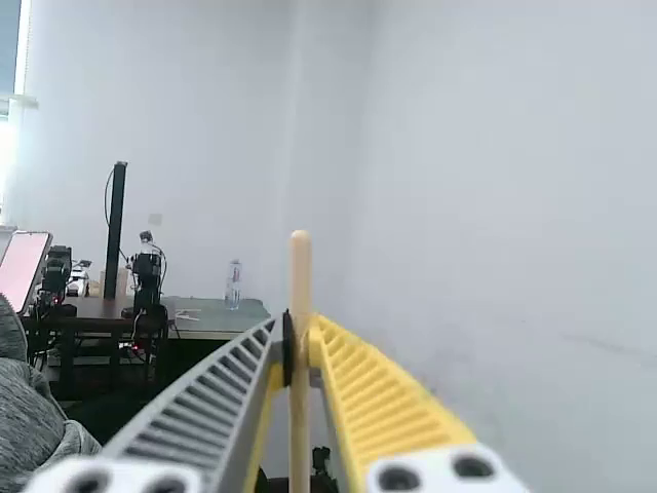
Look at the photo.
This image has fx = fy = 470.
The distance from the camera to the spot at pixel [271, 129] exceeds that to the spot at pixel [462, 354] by 73.7 cm.
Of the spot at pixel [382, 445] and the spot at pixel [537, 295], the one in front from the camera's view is the spot at pixel [382, 445].
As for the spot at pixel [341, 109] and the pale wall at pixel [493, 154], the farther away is the spot at pixel [341, 109].
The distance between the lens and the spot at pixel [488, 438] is 94.9 cm.
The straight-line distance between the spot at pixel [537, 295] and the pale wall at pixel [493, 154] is 31.4 cm.
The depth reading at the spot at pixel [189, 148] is 172.2 cm.
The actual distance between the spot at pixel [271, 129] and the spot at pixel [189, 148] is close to 31.1 cm.
